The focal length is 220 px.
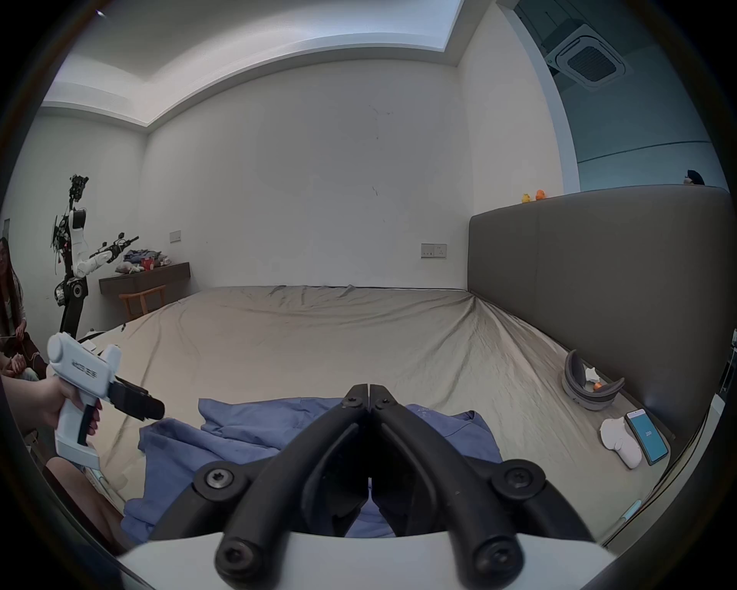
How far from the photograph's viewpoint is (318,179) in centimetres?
129.6

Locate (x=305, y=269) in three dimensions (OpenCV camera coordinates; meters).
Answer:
(-0.430, -0.175, 1.443)

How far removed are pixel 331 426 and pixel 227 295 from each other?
148.5 cm

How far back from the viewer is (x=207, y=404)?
1.082ft

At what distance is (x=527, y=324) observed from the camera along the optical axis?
2.332 feet

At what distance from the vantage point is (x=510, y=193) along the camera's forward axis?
0.852 m

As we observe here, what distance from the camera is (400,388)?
44.1 cm

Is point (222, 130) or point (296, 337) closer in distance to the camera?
point (296, 337)

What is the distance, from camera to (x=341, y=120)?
1182 mm

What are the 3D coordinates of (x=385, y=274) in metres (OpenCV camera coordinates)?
(0.112, -0.141, 1.426)

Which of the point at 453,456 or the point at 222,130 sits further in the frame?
the point at 222,130

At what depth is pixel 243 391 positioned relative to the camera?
40.4 cm

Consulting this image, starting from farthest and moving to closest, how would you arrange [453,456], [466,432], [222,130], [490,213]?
[222,130], [490,213], [466,432], [453,456]

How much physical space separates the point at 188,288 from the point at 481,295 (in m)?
2.309

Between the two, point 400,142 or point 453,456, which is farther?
point 400,142

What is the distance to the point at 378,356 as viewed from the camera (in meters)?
0.577

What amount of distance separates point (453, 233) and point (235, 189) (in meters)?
1.615

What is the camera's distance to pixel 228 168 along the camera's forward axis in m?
1.274

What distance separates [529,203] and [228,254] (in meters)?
1.885

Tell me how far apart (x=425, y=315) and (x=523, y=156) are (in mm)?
867

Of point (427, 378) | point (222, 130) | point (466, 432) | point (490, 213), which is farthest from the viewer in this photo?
point (222, 130)

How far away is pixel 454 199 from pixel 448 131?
1.670 feet

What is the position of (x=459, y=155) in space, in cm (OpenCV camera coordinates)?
(61.6, -95.1, 120.2)
